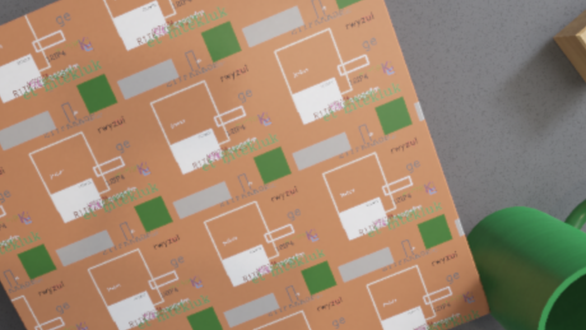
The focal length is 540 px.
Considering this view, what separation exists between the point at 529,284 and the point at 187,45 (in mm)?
213

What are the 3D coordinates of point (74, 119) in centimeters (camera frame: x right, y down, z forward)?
(-11.5, -2.4, 27.8)

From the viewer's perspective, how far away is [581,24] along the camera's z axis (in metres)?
0.321

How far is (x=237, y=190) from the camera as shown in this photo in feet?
0.960

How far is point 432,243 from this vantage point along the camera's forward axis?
1.011ft

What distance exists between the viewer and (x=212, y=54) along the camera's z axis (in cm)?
27.9

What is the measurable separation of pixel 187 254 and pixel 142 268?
0.027 meters

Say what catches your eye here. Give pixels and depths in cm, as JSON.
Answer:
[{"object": "box", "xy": [203, 177], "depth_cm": 29.0}]

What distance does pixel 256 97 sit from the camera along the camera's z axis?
28.5 centimetres

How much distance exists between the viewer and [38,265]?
290 millimetres

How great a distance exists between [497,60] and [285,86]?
14.0 cm

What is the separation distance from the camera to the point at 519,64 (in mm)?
339

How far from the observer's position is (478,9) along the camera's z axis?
0.331m

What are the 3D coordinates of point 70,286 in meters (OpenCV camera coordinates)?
(-0.124, 0.068, 0.294)
